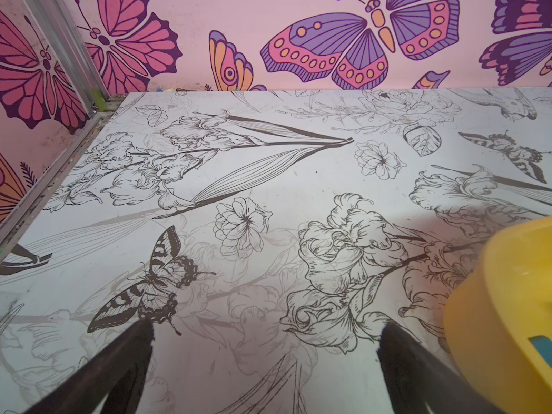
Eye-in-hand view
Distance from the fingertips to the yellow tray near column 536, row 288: eight inches.
